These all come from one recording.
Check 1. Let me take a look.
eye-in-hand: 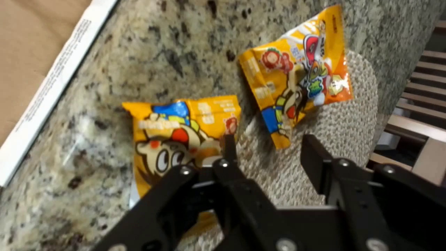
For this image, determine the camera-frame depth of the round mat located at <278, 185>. 10.9 in
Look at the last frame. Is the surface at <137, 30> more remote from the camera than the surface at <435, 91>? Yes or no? no
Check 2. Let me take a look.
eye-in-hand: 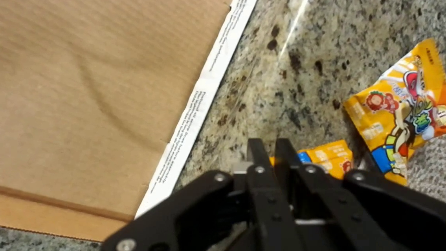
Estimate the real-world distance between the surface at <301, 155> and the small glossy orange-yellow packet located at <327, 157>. 1.0 in
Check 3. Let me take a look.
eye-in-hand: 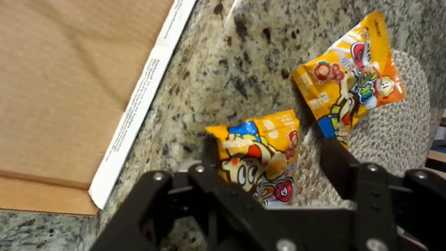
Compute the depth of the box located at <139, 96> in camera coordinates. 9.1 in
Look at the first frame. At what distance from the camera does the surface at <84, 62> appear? 7.5 in
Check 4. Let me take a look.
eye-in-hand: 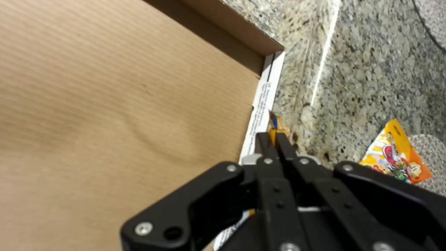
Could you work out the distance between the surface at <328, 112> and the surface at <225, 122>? 5.1 in
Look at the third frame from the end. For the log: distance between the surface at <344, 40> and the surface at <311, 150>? 3.5 in
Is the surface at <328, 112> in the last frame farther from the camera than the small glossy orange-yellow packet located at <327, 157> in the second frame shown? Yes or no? yes
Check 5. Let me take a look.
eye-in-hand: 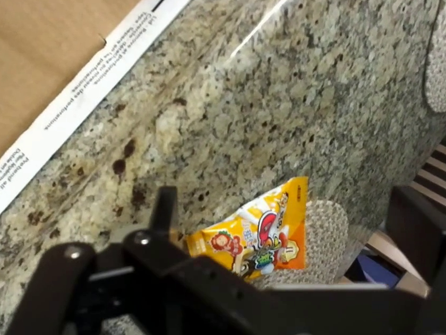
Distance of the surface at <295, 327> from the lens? 2.9 in
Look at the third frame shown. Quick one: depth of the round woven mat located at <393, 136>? 13.4 in
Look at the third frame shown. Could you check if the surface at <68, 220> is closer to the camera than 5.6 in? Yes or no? no
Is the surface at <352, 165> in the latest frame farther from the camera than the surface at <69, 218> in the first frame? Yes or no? yes
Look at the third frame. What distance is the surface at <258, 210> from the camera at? 3.4 in
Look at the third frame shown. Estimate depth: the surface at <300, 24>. 7.9 in
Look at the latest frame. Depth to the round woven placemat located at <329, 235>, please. 18.1 in
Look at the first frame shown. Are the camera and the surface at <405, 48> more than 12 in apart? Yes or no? yes
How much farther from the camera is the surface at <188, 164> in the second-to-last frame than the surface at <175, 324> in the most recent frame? 8.8 in
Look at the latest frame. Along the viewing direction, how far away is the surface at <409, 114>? 18.6 in
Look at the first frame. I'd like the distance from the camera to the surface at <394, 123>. 26.1 in
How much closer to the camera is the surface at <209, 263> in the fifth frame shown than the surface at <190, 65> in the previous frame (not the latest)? 9.4 in
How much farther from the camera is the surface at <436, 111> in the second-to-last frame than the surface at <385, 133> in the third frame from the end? 5.1 in
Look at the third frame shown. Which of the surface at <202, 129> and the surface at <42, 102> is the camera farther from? the surface at <42, 102>
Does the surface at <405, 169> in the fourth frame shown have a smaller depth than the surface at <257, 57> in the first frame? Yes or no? no
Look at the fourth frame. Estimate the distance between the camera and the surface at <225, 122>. 13.9 in
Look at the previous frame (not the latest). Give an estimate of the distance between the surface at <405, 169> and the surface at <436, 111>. 8.1 in
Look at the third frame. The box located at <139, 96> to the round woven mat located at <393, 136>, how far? 12.8 in
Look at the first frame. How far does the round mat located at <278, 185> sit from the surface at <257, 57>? 5.9 in
